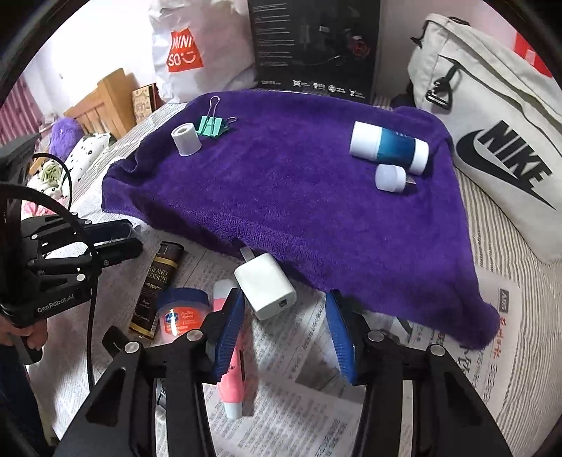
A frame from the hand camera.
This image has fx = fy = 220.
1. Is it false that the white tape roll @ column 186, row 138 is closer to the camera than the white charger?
yes
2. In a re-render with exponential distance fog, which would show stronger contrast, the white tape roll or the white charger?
the white charger
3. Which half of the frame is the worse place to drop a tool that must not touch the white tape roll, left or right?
left
